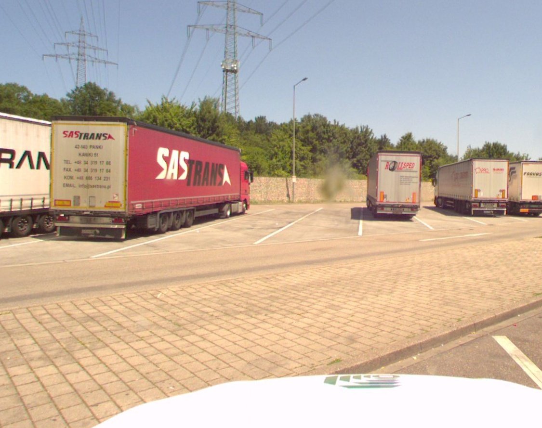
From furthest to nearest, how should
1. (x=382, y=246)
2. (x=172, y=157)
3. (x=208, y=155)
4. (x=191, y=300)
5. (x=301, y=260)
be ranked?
(x=208, y=155) > (x=172, y=157) > (x=382, y=246) > (x=301, y=260) > (x=191, y=300)

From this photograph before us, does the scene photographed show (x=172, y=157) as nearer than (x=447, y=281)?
No

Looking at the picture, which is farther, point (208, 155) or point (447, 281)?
point (208, 155)

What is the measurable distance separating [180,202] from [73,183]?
4.78 m

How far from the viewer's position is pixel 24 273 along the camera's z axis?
10.8 m

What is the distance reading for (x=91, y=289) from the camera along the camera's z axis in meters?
8.46

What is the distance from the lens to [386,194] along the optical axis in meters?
25.9

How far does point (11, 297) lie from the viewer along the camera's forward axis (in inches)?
312

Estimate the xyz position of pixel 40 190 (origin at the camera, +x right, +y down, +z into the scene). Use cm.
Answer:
(-795, -85, 1852)

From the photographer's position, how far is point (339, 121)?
60.8 meters

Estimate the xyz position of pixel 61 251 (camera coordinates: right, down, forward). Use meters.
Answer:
(-5.70, 1.02, 14.61)

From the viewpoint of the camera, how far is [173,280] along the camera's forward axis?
8.96m

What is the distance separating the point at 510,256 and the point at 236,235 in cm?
1087

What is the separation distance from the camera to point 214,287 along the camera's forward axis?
7425 millimetres

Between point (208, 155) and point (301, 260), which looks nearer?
point (301, 260)

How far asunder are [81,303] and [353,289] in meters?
3.66

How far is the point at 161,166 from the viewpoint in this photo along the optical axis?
60.6 ft

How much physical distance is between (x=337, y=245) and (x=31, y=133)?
11.4 metres

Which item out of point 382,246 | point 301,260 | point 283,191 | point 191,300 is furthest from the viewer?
point 283,191

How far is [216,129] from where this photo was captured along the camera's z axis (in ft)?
156

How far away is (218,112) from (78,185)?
106 feet

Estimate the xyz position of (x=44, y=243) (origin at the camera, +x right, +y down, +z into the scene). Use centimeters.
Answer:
(-692, 90, 1646)

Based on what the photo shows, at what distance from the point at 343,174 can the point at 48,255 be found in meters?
46.1
